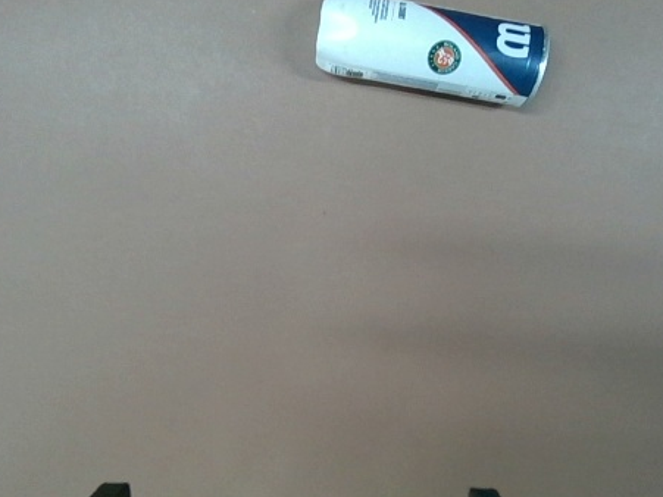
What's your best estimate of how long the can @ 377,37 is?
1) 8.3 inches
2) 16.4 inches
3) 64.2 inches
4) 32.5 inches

1)

